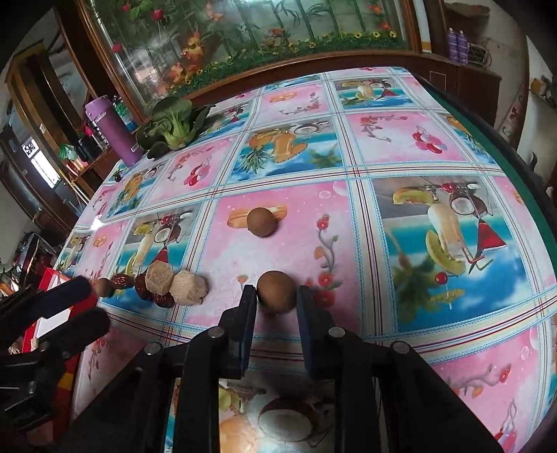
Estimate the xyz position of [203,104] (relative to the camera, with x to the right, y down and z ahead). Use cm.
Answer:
(-42.3, -76.6, 103.8)

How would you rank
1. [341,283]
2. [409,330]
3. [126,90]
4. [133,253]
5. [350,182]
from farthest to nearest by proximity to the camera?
[126,90], [133,253], [350,182], [341,283], [409,330]

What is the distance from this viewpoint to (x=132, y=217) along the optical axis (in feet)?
0.856

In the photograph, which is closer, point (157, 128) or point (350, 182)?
point (350, 182)

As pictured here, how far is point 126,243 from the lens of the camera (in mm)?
231

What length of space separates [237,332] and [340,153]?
194 mm

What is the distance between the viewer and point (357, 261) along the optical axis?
0.132 metres

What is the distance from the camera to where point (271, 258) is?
0.505 ft

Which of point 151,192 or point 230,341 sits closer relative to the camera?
point 230,341

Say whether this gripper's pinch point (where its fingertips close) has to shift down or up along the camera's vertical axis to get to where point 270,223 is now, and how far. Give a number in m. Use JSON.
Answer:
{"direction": "up", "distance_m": 0.045}

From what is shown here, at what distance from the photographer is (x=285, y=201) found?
0.602 ft

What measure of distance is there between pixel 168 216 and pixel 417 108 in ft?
1.245

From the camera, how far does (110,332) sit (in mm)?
153

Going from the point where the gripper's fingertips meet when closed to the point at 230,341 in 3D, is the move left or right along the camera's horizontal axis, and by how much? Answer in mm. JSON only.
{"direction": "left", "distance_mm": 19}

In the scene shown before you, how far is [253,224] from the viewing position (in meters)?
0.156

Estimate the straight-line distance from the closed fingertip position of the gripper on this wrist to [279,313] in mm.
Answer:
12

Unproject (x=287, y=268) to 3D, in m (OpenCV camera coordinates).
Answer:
(0.008, 0.022, 0.145)

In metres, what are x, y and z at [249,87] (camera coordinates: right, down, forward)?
(-0.146, -0.802, 0.956)

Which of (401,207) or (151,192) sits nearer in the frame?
(401,207)

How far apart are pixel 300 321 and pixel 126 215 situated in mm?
310

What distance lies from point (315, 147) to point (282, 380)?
22.1cm

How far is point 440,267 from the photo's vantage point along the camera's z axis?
108mm

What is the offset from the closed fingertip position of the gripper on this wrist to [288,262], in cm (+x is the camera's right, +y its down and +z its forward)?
(0.7, -1.8, 1.8)

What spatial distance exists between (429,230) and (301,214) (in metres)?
0.100

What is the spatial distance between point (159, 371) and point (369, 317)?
108 mm

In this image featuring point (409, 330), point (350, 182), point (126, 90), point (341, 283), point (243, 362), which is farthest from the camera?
point (126, 90)

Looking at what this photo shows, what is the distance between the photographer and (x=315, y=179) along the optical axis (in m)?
0.189
